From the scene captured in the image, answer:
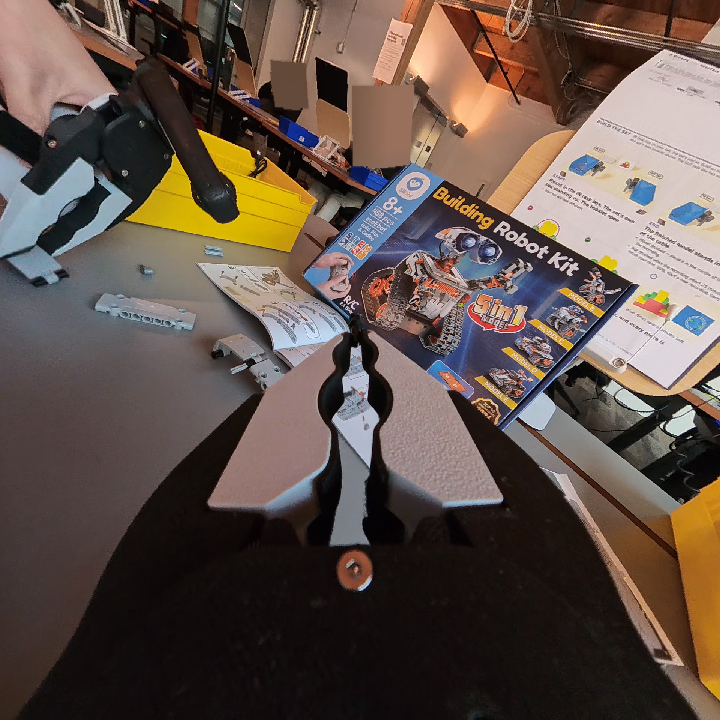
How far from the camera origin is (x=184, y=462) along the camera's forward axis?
0.239 feet

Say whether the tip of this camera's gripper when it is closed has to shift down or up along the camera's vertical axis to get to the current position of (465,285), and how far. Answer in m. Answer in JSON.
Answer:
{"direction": "up", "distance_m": 0.075}

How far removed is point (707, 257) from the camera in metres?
0.351

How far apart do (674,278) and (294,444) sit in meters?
0.501

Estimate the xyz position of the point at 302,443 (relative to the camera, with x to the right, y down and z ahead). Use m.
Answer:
(-0.015, 0.022, 0.078)

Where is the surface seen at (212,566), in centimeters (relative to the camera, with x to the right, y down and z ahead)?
(-2.5, 3.5, 5.1)

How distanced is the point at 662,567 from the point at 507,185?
0.506 meters

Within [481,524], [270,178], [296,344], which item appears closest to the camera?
[481,524]

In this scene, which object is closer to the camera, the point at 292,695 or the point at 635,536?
the point at 292,695

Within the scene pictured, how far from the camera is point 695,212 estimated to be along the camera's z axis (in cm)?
35.7

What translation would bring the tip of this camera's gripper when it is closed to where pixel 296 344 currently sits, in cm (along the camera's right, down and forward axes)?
(-7.0, -0.4, 18.5)

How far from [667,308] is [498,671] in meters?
0.489

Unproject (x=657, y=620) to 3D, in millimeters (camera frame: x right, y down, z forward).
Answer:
(263, 230, 267)

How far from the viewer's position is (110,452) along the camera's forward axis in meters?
0.180

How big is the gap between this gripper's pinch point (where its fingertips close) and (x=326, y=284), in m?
0.275

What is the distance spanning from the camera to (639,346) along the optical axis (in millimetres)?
369

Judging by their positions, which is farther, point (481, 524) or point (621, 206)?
point (621, 206)

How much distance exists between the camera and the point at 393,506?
0.239 feet

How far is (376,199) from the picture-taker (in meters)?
0.426

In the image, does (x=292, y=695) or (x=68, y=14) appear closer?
(x=292, y=695)

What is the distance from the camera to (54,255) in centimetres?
26.2

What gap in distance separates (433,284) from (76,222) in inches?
13.88

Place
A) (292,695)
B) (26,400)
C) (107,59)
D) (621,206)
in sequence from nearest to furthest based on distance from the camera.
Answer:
1. (292,695)
2. (26,400)
3. (621,206)
4. (107,59)

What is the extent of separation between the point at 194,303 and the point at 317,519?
254 millimetres

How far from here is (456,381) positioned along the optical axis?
33.2cm

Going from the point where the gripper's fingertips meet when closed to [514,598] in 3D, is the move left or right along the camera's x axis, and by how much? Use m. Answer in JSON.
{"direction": "right", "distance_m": 0.026}

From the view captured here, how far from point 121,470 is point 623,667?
221 mm
